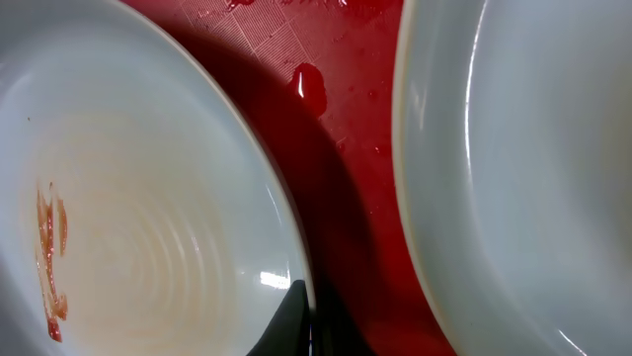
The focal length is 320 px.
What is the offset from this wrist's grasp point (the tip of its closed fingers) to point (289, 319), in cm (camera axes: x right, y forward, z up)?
(-0.5, -2.7, 0.5)

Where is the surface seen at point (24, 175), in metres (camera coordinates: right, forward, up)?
(-0.119, 0.130, 0.001)

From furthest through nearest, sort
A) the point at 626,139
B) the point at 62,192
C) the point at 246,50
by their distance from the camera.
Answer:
the point at 62,192, the point at 246,50, the point at 626,139

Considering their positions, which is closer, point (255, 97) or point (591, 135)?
point (591, 135)

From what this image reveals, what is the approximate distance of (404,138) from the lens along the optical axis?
8.2 centimetres

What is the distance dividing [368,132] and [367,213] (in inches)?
0.88

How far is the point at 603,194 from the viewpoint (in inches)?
2.70

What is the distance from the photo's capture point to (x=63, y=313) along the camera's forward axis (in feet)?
0.46

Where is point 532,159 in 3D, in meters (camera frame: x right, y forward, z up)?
(0.050, 0.072, 0.004)

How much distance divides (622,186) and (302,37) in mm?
80

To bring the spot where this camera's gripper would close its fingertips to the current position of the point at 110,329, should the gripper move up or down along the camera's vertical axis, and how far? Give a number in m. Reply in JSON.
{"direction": "down", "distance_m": 0.028}

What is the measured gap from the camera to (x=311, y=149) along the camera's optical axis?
9.1 cm

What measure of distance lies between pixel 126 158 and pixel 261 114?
5.2cm

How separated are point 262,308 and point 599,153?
0.318 ft

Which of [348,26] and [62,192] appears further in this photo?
[62,192]

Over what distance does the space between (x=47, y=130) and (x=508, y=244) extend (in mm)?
158

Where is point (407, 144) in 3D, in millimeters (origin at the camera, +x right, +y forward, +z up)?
(24, 82, 8)

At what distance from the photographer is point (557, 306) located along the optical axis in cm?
7.4

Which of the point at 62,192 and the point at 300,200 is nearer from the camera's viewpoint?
the point at 300,200

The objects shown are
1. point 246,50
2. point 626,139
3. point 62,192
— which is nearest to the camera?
point 626,139

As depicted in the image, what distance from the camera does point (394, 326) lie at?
0.09 meters

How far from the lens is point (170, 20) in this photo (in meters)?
0.10

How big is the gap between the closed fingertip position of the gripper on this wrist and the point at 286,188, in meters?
0.03

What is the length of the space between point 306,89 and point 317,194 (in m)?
0.03

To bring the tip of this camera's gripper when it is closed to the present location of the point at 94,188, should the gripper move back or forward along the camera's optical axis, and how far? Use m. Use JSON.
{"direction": "forward", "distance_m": 0.023}

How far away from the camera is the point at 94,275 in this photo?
128mm

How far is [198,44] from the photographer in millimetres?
95
